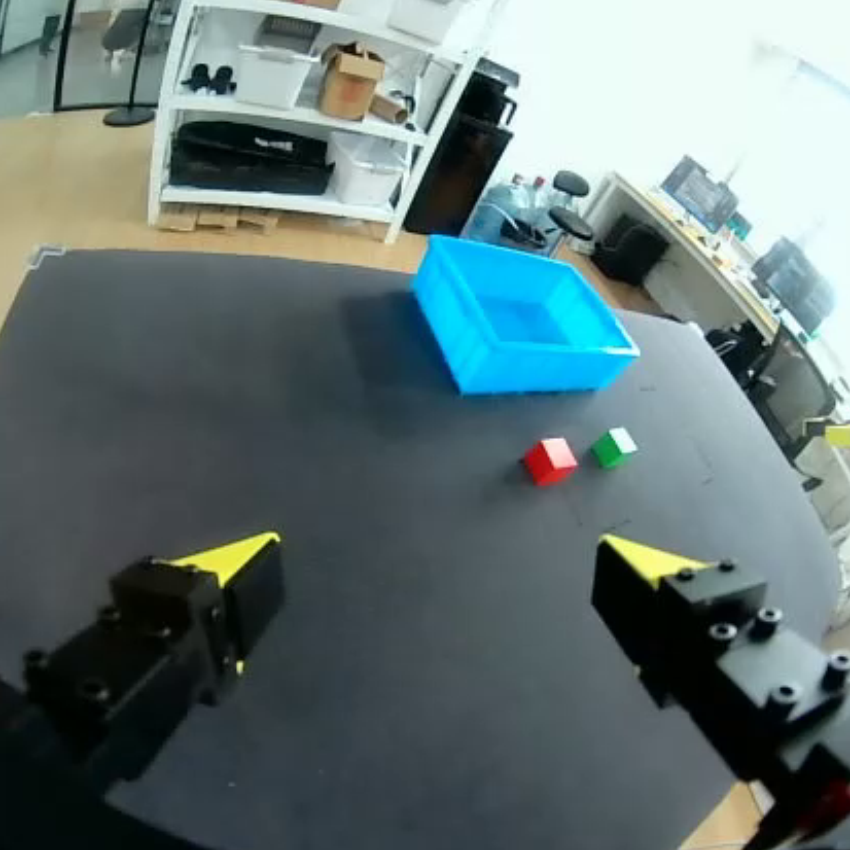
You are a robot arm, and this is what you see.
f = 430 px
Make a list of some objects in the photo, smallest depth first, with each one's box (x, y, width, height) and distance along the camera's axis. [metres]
- red cube: [523, 438, 53, 48]; 0.357 m
- green cube: [593, 428, 43, 41]; 0.410 m
- blue plastic bin: [414, 237, 226, 156]; 0.513 m
- white metal shelf: [169, 91, 259, 55]; 1.103 m
- white plastic storage box: [235, 45, 82, 64]; 1.147 m
- cardboard box: [319, 43, 66, 76]; 1.262 m
- black office chair: [745, 327, 93, 165]; 1.335 m
- black bag: [171, 121, 160, 75]; 1.413 m
- white plastic storage box: [327, 132, 78, 74]; 1.676 m
- white metal shelf: [161, 183, 232, 39]; 1.716 m
- black stool: [547, 171, 48, 86]; 2.281 m
- computer monitor: [661, 156, 76, 79]; 2.282 m

